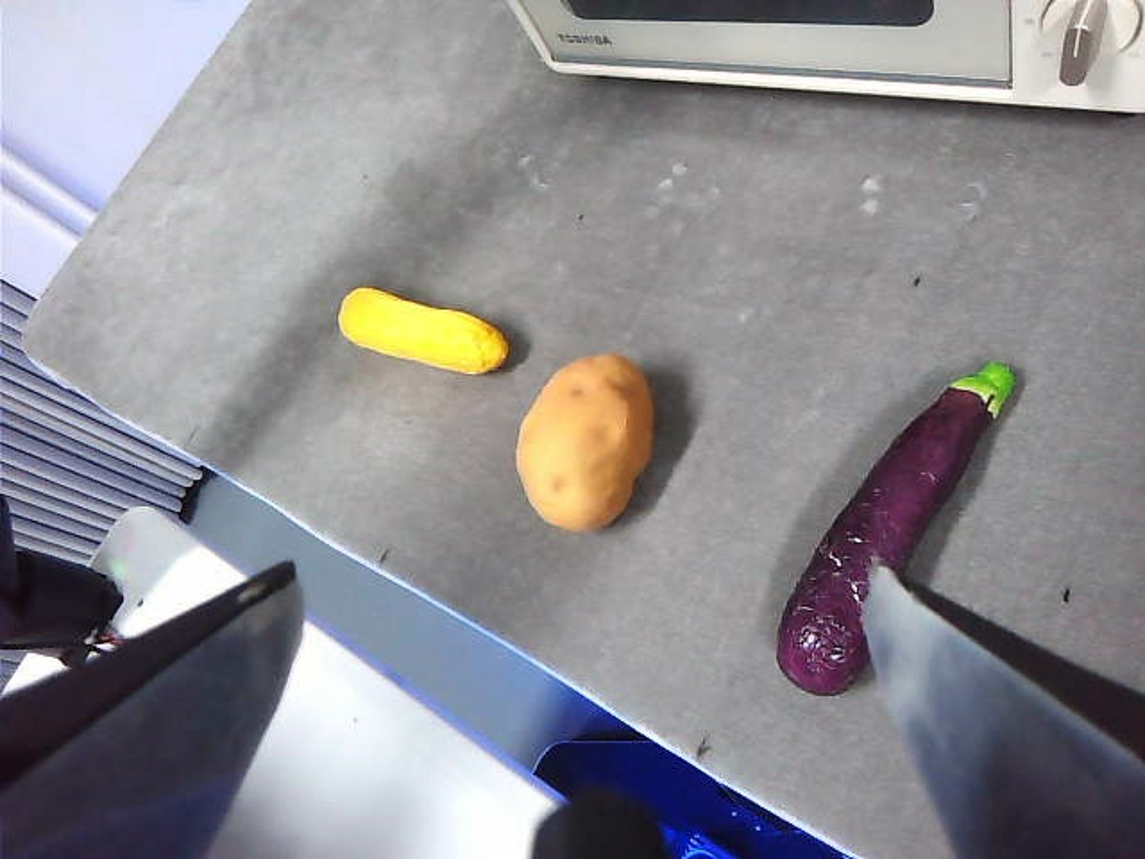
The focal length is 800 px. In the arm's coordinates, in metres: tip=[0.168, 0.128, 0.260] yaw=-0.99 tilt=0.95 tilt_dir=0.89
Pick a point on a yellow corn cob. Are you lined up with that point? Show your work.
Yellow corn cob: at (424, 330)
Going straight down, the gripper lands at: (812, 769)
Offset right in the image ≈ -0.195 m
Offset up in the image ≈ 0.250 m
Image right, in the arm's axes = (cos(yaw), sin(yaw)) = (cos(-0.99), sin(-0.99)) = (0.549, -0.836)
Image up, in the arm's axes = (-sin(yaw), cos(yaw)) = (0.836, 0.549)
Move = offset right × image right + offset up × image up = -0.195 × (0.549, -0.836) + 0.250 × (0.836, 0.549) = (0.102, 0.300) m
New position = tip + move = (0.168, 0.128) + (0.102, 0.300) = (0.270, 0.428) m
Length of the move = √(0.102² + 0.300²) = 0.317 m
Lined up (within 0.02 m)? 0.317 ≥ 0.02, so no
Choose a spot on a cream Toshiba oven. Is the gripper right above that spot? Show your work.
Cream Toshiba oven: at (807, 38)
Going straight down, the gripper lands at: (812, 769)
Offset right in the image ≈ 0.052 m
Offset up in the image ≈ 0.338 m
Image right, in the arm's axes = (cos(yaw), sin(yaw)) = (cos(-0.99), sin(-0.99)) = (0.549, -0.836)
Image up, in the arm's axes = (-sin(yaw), cos(yaw)) = (0.836, 0.549)
Move = offset right × image right + offset up × image up = 0.052 × (0.549, -0.836) + 0.338 × (0.836, 0.549) = (0.311, 0.142) m
New position = tip + move = (0.168, 0.128) + (0.311, 0.142) = (0.479, 0.270) m
Length of the move = √(0.311² + 0.142²) = 0.342 m
Lined up (within 0.02 m)? 0.342 ≥ 0.02, so no
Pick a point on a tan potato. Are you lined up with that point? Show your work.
Tan potato: at (584, 442)
Going straight down, the gripper lands at: (812, 769)
Offset right in the image ≈ -0.081 m
Offset up in the image ≈ 0.139 m
Image right, in the arm's axes = (cos(yaw), sin(yaw)) = (cos(-0.99), sin(-0.99)) = (0.549, -0.836)
Image up, in the arm's axes = (-sin(yaw), cos(yaw)) = (0.836, 0.549)
Move = offset right × image right + offset up × image up = -0.081 × (0.549, -0.836) + 0.139 × (0.836, 0.549) = (0.072, 0.144) m
New position = tip + move = (0.168, 0.128) + (0.072, 0.144) = (0.240, 0.272) m
Length of the move = √(0.072² + 0.144²) = 0.161 m
Lined up (within 0.02 m)? 0.161 ≥ 0.02, so no
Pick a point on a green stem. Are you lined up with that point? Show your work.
Green stem: at (990, 382)
Going straight down, the gripper lands at: (812, 769)
Offset right in the image ≈ 0.098 m
Offset up in the image ≈ 0.147 m
Image right, in the arm's axes = (cos(yaw), sin(yaw)) = (cos(-0.99), sin(-0.99)) = (0.549, -0.836)
Image up, in the arm's axes = (-sin(yaw), cos(yaw)) = (0.836, 0.549)
Move = offset right × image right + offset up × image up = 0.098 × (0.549, -0.836) + 0.147 × (0.836, 0.549) = (0.177, -0.001) m
New position = tip + move = (0.168, 0.128) + (0.177, -0.001) = (0.345, 0.127) m
Length of the move = √(0.177² + (-0.001)²) = 0.177 m
Lined up (within 0.02 m)? 0.177 ≥ 0.02, so no
